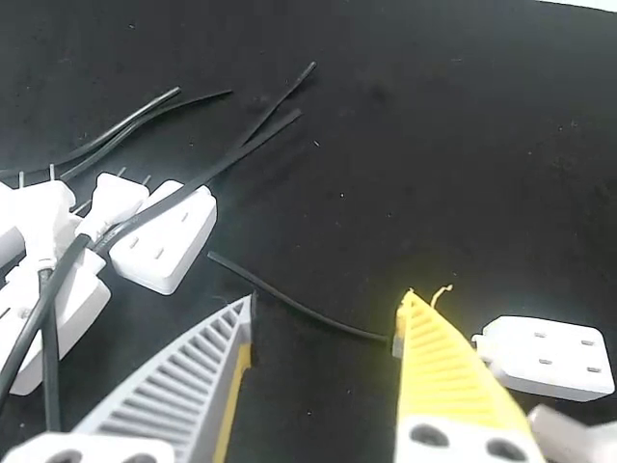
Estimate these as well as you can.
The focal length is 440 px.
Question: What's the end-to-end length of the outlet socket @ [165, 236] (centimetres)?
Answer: 5 cm

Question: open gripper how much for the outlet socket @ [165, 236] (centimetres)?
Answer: 3 cm

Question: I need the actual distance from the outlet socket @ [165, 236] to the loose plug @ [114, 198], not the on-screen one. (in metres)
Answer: 0.03 m

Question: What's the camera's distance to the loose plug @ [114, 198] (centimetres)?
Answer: 20 cm

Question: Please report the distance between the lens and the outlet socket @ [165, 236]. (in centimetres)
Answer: 19 cm

